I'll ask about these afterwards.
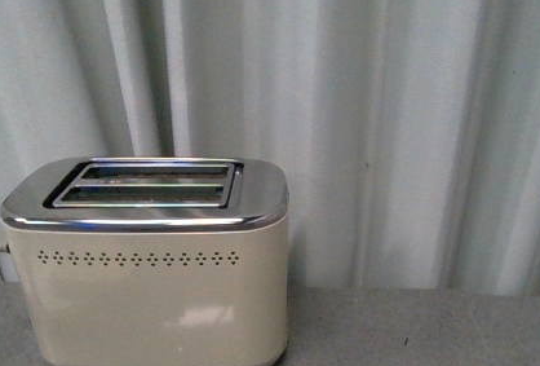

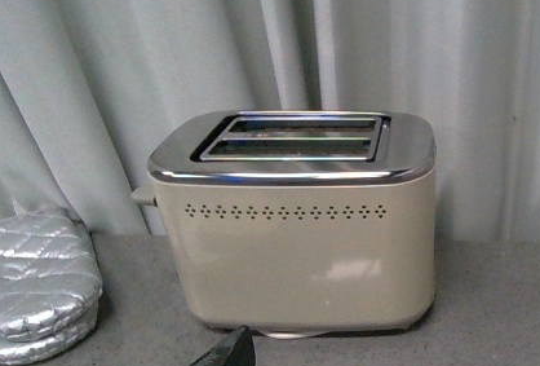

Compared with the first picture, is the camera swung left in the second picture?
yes

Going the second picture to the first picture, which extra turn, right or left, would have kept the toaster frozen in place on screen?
left

